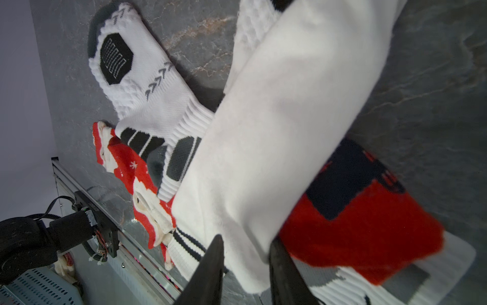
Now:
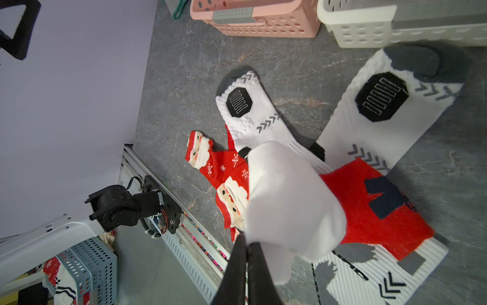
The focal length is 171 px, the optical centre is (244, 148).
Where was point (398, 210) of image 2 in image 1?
[363, 196]
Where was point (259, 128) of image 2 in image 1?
[147, 93]
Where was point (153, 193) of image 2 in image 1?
[81, 213]
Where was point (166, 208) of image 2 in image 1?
[100, 228]
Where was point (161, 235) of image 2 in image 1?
[107, 259]
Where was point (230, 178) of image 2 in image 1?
[136, 179]
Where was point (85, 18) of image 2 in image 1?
out of view
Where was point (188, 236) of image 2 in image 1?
[131, 257]
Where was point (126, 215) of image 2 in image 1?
[29, 256]
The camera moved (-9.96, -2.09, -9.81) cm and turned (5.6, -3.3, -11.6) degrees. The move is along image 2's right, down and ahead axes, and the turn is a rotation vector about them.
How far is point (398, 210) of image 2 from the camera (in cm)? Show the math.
Match in image 1: (363, 196)
Lens distortion: small
Corrected for the turn = (363, 196) rotated by (-5.6, 3.3, 11.6) degrees = (368, 243)
Disparity in y = 243 - 210 = 33 px
Pixels from centre = 243 - 148 = 95 px
Depth = (focal length * move down - pixels from centre * move ahead) / disparity = (171 * (-2.09) - 95 * (-9.81)) / 33 = (-357.39 - (-931.95)) / 33 = 574.56 / 33 = 17.4 cm
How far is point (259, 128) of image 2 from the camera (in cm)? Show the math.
Match in image 1: (147, 93)
Lens distortion: small
Corrected for the turn = (147, 93) rotated by (-5.6, 3.3, 11.6) degrees = (173, 96)
Disparity in x = 173 - 259 = -86 px
Pixels from centre = 173 - 244 = -71 px
Depth = (focal length * move right - pixels from centre * move ahead) / disparity = (171 * (-9.96) - (-71) * (-9.81)) / (-86) = (-1703.16 - 696.51) / (-86) = -2399.67 / (-86) = 27.9 cm
